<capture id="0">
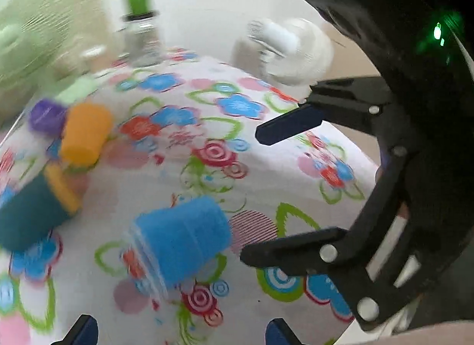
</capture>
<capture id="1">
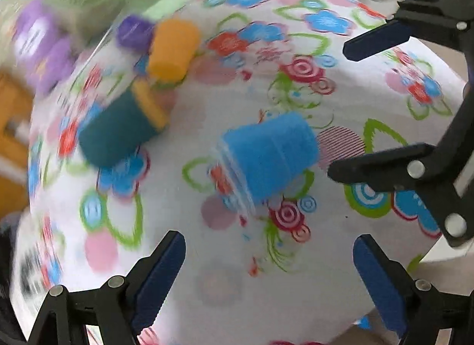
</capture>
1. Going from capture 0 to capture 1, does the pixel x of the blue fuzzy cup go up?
yes
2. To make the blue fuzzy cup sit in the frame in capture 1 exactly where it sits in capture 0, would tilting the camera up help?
yes
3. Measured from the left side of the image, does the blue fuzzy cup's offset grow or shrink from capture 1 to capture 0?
shrink
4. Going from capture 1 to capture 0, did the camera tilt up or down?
up
